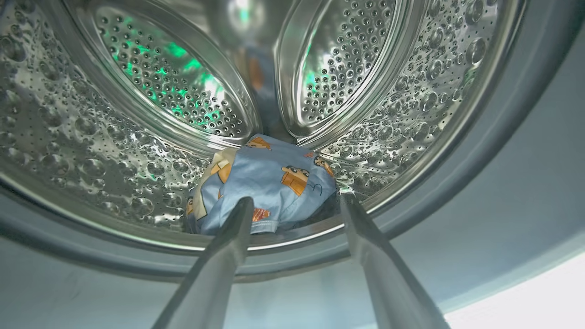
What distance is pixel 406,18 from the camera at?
I'd say 11.9 inches.
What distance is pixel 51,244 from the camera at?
I'd say 5.1 inches.
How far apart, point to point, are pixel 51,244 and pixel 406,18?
17.3 inches
